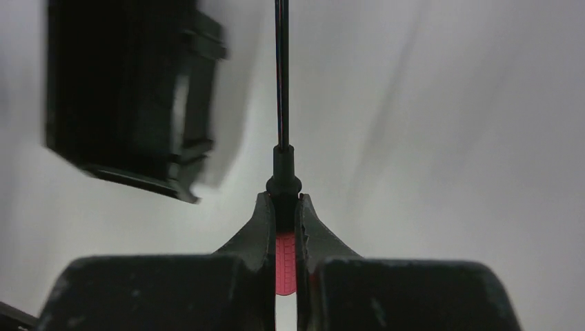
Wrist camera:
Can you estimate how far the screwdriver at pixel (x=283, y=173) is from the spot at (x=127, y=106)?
10.2 in
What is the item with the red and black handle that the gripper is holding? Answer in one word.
Screwdriver
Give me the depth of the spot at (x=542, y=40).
9.7 in
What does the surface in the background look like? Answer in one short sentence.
It is a plain, pale grey surface.
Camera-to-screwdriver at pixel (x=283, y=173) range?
5.0 in
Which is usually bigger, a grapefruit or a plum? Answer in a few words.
A grapefruit
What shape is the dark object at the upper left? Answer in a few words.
Boxy and roughly rectangular
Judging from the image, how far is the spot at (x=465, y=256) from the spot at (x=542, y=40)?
8.0 in
